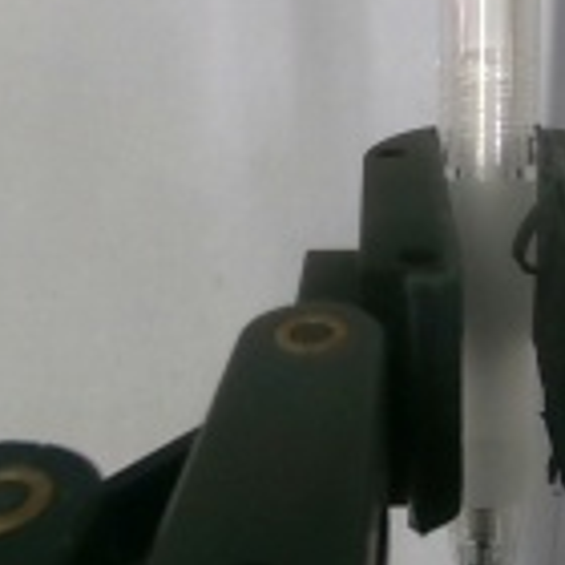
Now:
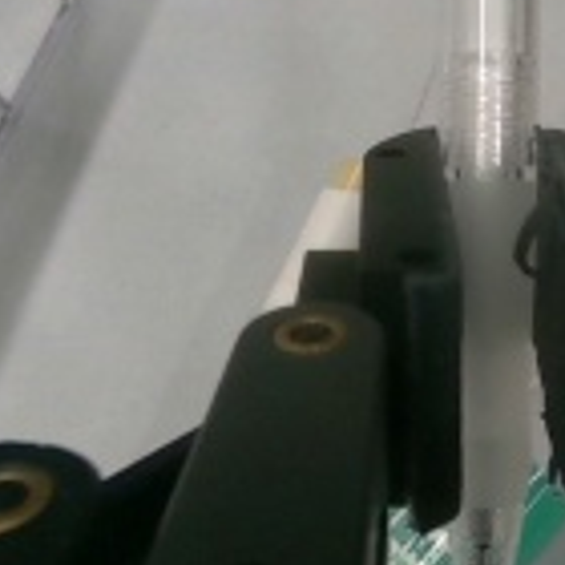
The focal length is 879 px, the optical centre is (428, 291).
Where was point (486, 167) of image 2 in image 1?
moved
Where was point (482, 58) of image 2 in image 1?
moved
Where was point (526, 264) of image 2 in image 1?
moved
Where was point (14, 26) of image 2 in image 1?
out of view
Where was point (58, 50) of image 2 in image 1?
out of view
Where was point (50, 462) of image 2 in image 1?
on the gripper
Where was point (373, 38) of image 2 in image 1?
out of view
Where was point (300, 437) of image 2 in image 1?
on the gripper
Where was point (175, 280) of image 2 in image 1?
out of view
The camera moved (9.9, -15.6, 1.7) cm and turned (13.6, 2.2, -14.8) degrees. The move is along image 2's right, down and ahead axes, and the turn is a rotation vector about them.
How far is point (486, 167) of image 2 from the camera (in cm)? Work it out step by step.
In image 1: it moved, so can't triangulate
Depth ≈ 9.6 cm
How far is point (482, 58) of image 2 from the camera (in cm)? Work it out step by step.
In image 1: it moved, so can't triangulate
Depth ≈ 9.0 cm
